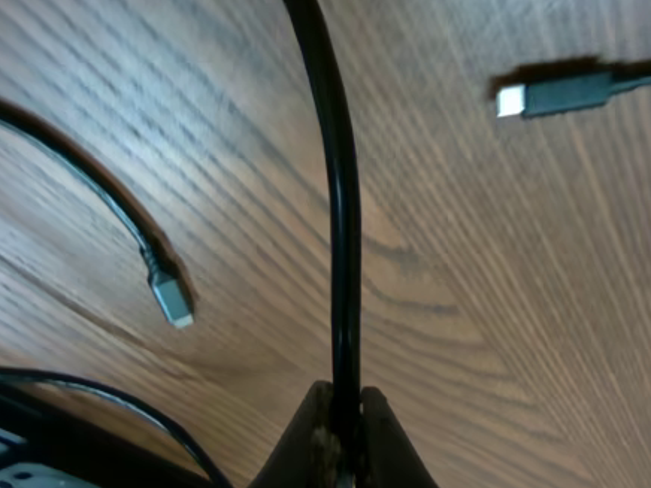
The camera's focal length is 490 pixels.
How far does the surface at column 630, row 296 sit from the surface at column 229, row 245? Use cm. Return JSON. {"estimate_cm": 16}
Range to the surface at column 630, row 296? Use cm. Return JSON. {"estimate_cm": 19}
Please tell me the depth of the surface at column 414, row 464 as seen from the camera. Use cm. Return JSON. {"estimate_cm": 6}
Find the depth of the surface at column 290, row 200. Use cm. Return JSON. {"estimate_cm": 16}
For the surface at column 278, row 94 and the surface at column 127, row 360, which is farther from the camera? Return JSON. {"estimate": "surface at column 127, row 360"}
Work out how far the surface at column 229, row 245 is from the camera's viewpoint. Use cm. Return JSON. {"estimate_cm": 17}
